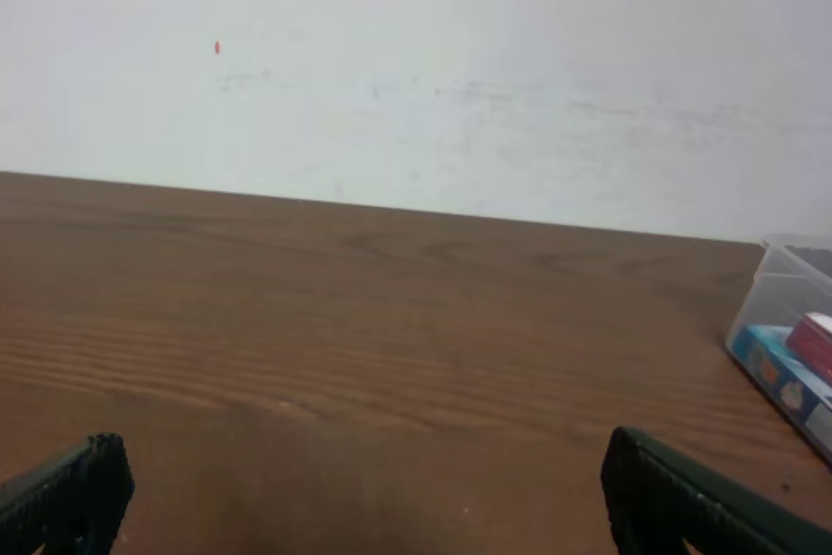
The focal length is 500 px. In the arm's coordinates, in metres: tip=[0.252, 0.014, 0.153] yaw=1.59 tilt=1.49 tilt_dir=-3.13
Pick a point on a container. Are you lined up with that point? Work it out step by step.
Container: at (788, 278)
Going straight down, the gripper lands: below the picture
Gap right in the picture ≈ 0.316 m
Gap up in the picture ≈ 0.239 m
Picture right, in the arm's axes = (cos(yaw), sin(yaw)) = (cos(1.59), sin(1.59)) = (-0.019, 1.000)
Picture up, in the arm's axes = (-sin(yaw), cos(yaw)) = (-1.000, -0.019)
Move = gap right · picture right + gap up · picture up = 0.316 · (-0.019, 1.000) + 0.239 · (-1.000, -0.019) = (-0.245, 0.311) m
Target = tip + move = (0.252, 0.014) + (-0.245, 0.311) = (0.007, 0.325) m
Distance to move = √((-0.245)² + 0.311²) = 0.396 m
Lined up (within 0.02 m)? 0.396 ≥ 0.02, so no
